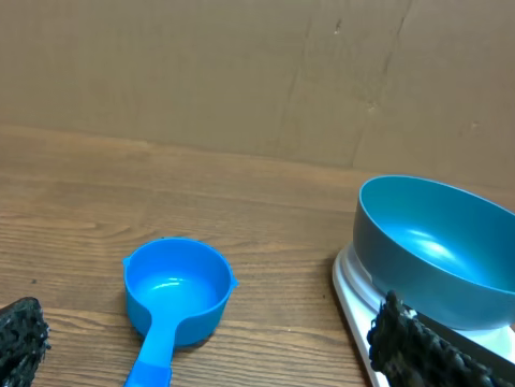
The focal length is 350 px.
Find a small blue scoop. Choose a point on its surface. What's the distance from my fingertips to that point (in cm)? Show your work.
Where the fingertips would meet: pixel (213, 317), depth ≈ 9.5 cm
Small blue scoop: pixel (174, 301), depth ≈ 30.2 cm
Ahead = object depth − fingertip depth = 30.2 − 9.5 = 20.7 cm
Right of the fingertips ≈ -3.6 cm
Down from the fingertips ≈ 5.9 cm
Total distance = √(ahead² + right² + down²) = √(20.7² + (-3.6)² + 5.9²) = 21.8 cm
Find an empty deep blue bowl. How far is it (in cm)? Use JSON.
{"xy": [458, 249], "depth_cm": 36.1}
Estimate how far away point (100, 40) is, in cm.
53.5
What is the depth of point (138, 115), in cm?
59.6
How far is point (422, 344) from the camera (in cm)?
7.8
